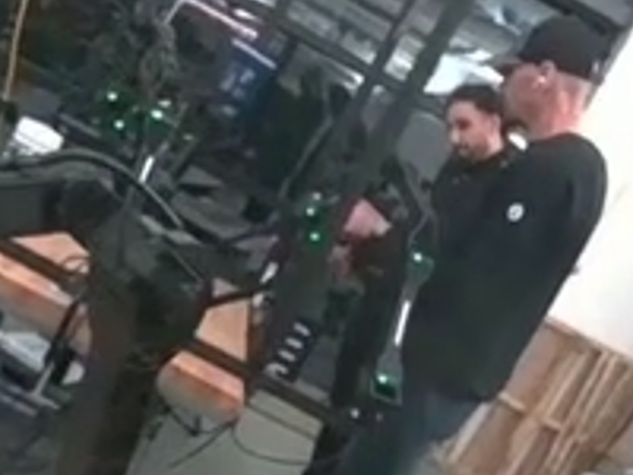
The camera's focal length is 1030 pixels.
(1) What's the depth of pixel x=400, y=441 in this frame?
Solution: Pixel x=400, y=441 sits about 2.34 m away.
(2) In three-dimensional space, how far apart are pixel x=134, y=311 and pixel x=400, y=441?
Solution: Approximately 1.77 m.
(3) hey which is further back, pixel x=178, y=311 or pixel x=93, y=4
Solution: Probably pixel x=93, y=4.
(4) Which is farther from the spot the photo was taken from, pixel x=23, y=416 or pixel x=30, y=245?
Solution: Pixel x=23, y=416 is deeper.
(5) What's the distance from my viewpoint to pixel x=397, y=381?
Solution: The depth is 2.26 m.
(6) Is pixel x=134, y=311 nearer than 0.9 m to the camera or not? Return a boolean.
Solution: true
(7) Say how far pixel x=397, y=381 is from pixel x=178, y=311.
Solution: Roughly 1.64 m.
